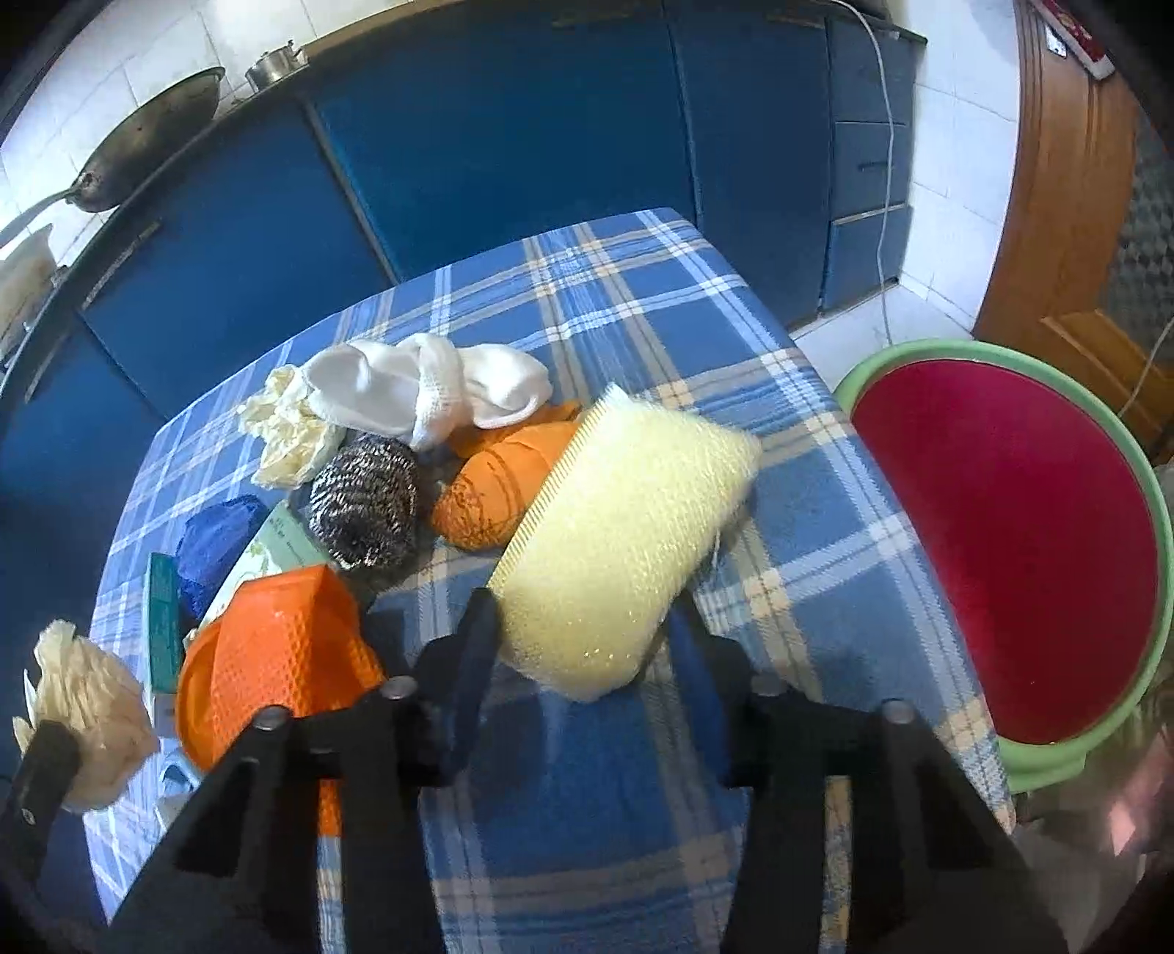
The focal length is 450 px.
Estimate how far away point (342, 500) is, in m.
0.133
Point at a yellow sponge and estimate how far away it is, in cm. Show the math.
Position in the image: (646, 485)
Opposite edges: (531, 677), (689, 414)
Size in pixels = sqrt((689 - 531)^2 + (677 - 414)^2) = 307 px
True size ≈ 8.7 cm
Distance from the camera = focal length * true size / size in pixels = 450 * 8.7 / 307 = 12.8 cm
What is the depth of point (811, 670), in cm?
10.7
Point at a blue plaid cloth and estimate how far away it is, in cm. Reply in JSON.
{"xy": [585, 829], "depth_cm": 9.7}
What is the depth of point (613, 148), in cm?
48.1
